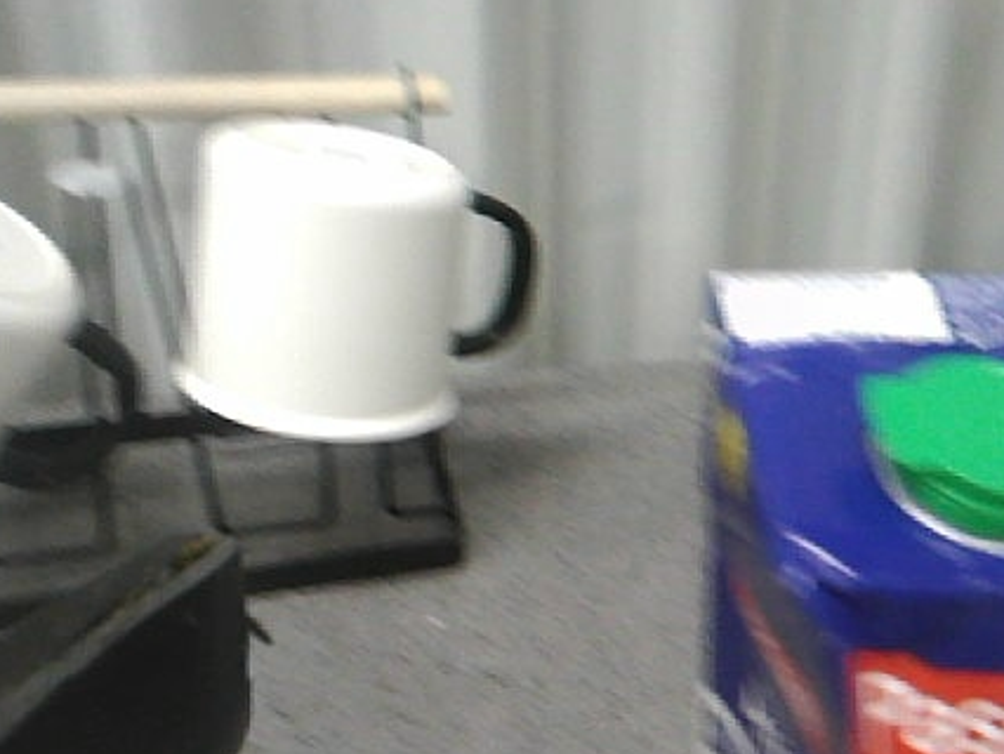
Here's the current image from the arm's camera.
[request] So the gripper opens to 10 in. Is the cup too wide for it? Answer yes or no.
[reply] No.
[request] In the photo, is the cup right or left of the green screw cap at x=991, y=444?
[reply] Left.
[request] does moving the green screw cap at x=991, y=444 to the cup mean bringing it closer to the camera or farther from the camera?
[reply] Farther.
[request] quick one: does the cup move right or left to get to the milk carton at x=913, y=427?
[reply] Right.
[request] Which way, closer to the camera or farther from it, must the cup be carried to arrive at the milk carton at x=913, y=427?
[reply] Closer.
